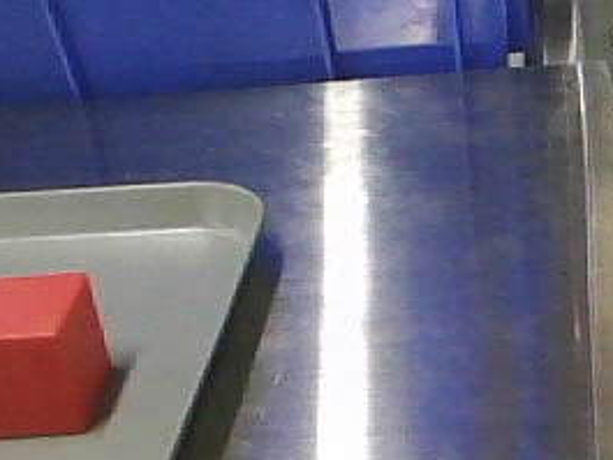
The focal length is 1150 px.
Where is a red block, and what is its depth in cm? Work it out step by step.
Position in the image: (21, 345)
Opposite edges: (16, 278), (27, 435)
Span in pixels = √((27 − 16)² + (435 − 278)²) = 157 px
Physical span ≈ 4.7 cm
Distance = focal length × physical span / span in pixels = 1150 × 4.7 / 157 = 34.4 cm
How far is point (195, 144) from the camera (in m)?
0.517
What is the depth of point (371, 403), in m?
0.349
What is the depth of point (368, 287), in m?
0.402
